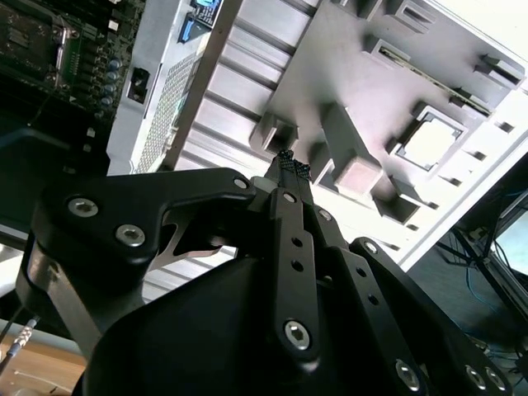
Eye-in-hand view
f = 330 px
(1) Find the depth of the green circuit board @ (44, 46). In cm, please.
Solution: 31.5
